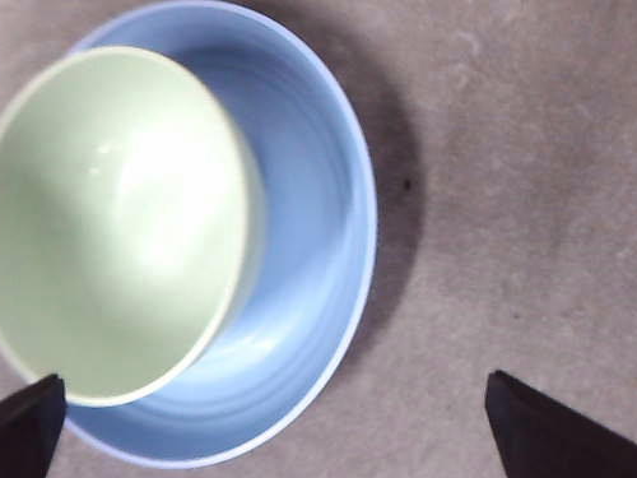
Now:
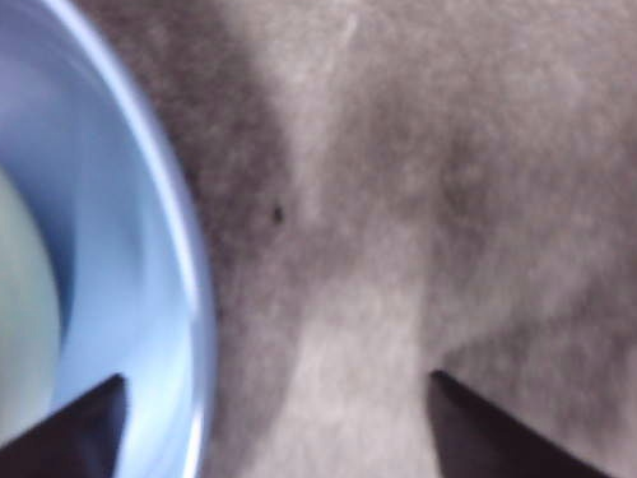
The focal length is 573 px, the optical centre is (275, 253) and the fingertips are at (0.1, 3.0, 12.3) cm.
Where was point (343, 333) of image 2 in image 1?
[445, 254]
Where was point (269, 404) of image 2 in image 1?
[388, 305]
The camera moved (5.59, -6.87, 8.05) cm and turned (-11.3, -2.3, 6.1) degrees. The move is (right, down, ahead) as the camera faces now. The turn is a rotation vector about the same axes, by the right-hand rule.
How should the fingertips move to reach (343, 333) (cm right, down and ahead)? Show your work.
In image 1: (445, 254)
Lens distortion: small
Corrected for the turn = (445, 254) rotated by (11.3, 2.3, -6.1) degrees = (468, 119)
Parallax in y = 119 - 333 = -214 px
Pixels from centre = 119 - 253 = -134 px
Depth = (focal length * move down - pixels from centre * move ahead) / parallax = (573 * (-6.87) - (-134) * 8.05) / (-214) = (-3936.51 - (-1078.7)) / (-214) = -2857.81 / (-214) = 13.4 cm
Right of the camera = (x - centre x) * depth / focal length = (343 - 275) * 13.4 / 573 = 1.6 cm
Down from the camera = (y - centre y) * depth / focal length = (333 - 253) * 13.4 / 573 = 1.9 cm
From the fingertips = (right, down, depth) - fingertips = (1.6, 1.9, 13.4) - (0.1, 3.0, 12.3) = (1.5, -1.1, 1.1) cm
Between the fingers? maybe
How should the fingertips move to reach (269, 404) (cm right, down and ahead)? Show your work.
In image 1: (388, 305)
Lens distortion: small
Corrected for the turn = (388, 305) rotated by (11.3, 2.3, -6.1) degrees = (411, 178)
Parallax in y = 178 - 404 = -226 px
Pixels from centre = 178 - 253 = -75 px
Depth = (focal length * move down - pixels from centre * move ahead) / parallax = (573 * (-6.87) - (-75) * 8.05) / (-226) = (-3936.51 - (-603.75)) / (-226) = -3332.76 / (-226) = 14.7 cm
Right of the camera = (x - centre x) * depth / focal length = (269 - 275) * 14.7 / 573 = -0.2 cm
Down from the camera = (y - centre y) * depth / focal length = (404 - 253) * 14.7 / 573 = 3.9 cm
From the fingertips = (right, down, depth) - fingertips = (-0.2, 3.9, 14.7) - (0.1, 3.0, 12.3) = (-0.3, 0.9, 2.4) cm
Between the fingers? no
